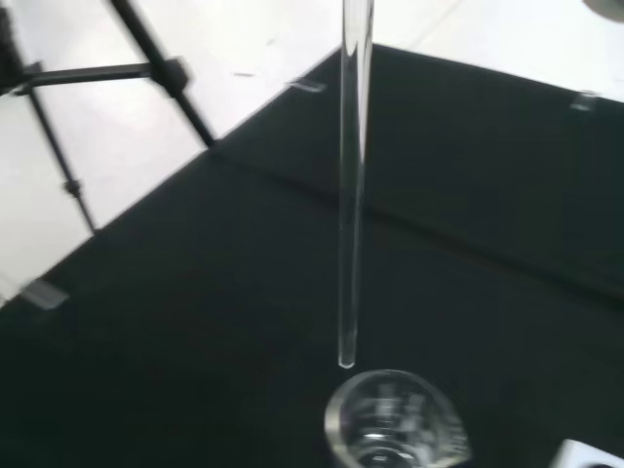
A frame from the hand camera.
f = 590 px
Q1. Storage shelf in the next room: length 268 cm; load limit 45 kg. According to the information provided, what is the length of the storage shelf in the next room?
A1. 268 cm

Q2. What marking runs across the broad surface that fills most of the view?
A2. A straight, darker crease or seam

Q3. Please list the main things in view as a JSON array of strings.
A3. ["clear rod", "transparent glass vessel", "dark flat surface", "pieces of tape", "black stand legs", "pale floor"]

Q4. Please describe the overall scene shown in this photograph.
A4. A clear, slender rod extends down from the top of the view, with its lower end near a transparent glass vessel. Beneath them is a dark, flat surface with a faint line running across it and pieces of tape at its edges. Beyond it lies a pale floor, where the legs of a black stand are visible at the upper left.

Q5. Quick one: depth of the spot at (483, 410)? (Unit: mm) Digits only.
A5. 443

